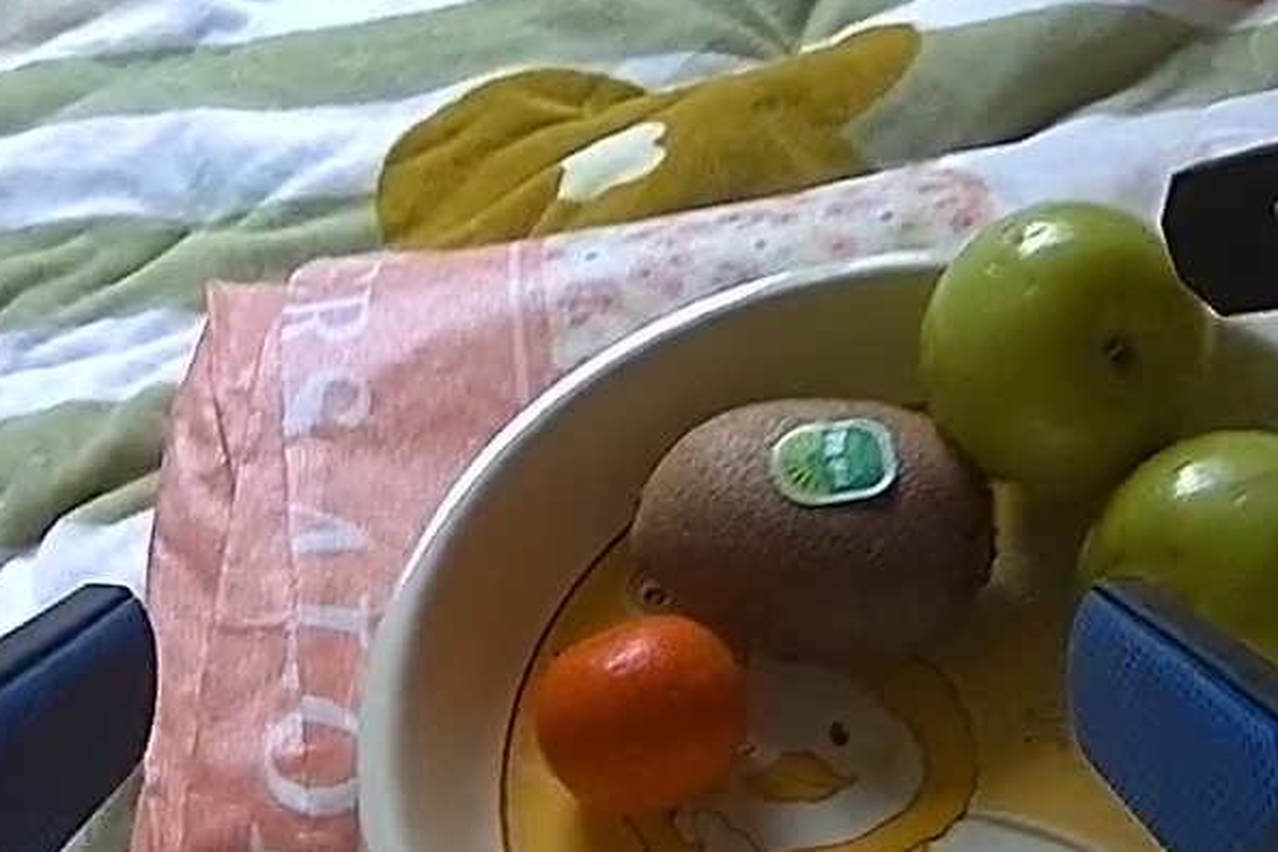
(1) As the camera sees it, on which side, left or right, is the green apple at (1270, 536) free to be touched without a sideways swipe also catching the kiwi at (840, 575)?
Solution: right
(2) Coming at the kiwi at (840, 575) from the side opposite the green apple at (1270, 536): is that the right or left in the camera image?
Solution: left
